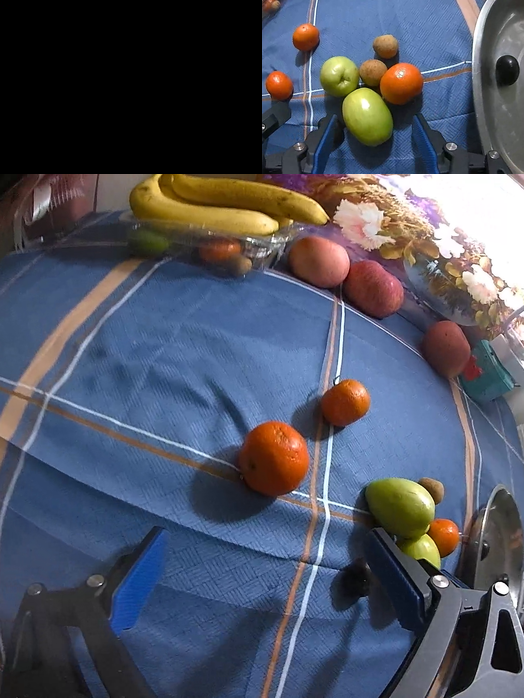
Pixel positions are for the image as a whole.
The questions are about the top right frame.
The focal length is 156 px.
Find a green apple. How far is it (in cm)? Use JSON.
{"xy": [339, 76], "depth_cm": 12.9}
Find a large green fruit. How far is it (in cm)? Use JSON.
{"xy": [367, 116], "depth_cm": 11.7}
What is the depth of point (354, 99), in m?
0.124
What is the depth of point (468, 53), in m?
0.131
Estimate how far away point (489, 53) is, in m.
0.115
